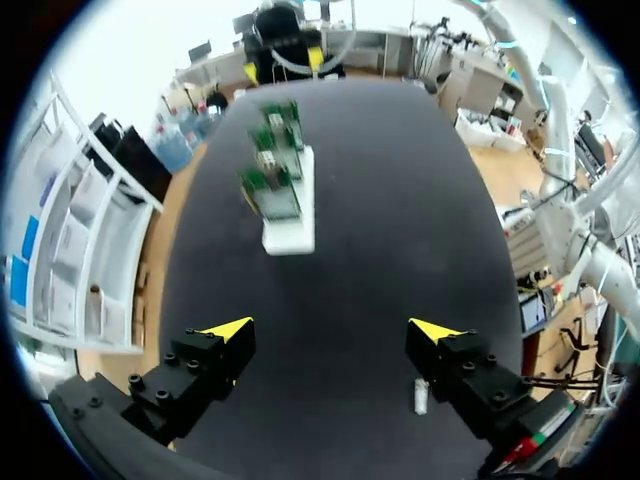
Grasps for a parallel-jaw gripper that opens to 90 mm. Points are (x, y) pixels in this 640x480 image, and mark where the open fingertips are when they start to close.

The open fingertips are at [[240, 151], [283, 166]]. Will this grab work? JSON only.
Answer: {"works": false, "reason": "slips"}

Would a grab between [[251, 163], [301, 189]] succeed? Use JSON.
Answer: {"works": true}

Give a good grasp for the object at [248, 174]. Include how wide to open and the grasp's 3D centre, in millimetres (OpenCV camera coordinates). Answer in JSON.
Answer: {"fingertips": [[233, 191], [304, 176]], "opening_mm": 89, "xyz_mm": [-74, -72, 232]}

